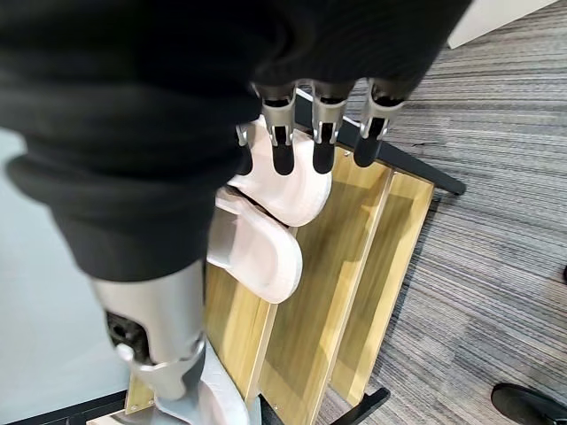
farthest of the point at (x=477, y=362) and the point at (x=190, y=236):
point at (x=477, y=362)
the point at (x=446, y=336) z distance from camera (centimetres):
58
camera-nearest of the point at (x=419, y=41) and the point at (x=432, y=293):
point at (x=419, y=41)
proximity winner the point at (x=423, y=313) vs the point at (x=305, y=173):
point at (x=305, y=173)
